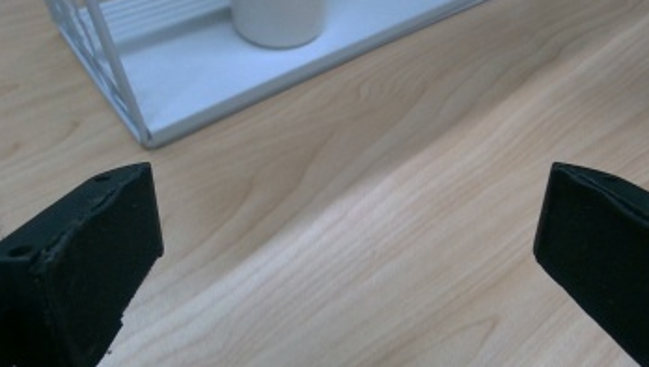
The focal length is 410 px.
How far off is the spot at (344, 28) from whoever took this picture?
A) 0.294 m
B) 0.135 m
A
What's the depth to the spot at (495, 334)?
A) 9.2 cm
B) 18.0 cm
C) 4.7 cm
B
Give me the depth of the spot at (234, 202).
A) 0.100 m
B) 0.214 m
B
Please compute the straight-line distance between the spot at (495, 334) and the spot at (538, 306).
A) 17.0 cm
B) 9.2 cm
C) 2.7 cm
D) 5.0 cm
C
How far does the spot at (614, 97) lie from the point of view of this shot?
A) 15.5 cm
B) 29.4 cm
B
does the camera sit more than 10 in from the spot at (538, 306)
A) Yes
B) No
B
